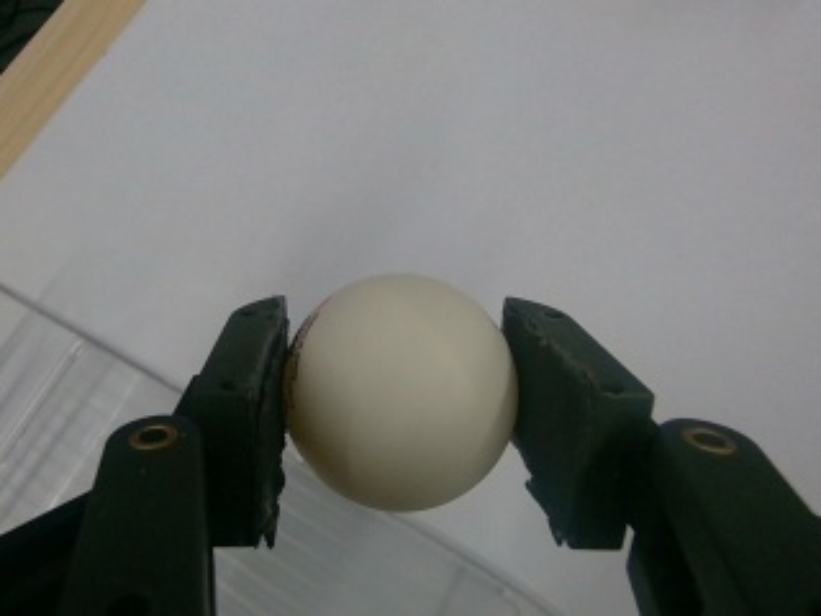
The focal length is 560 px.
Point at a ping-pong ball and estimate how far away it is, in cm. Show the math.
Position in the image: (401, 373)
Edges: (286, 392), (516, 392)
Size in the image = 516 - 286 = 230 px
Physical size ~ 3.7 cm
Depth = focal length * physical size / size in the image = 560 * 3.7 / 230 = 9.0 cm
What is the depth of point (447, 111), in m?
0.312
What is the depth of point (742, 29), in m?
0.295
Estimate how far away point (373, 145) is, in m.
0.313
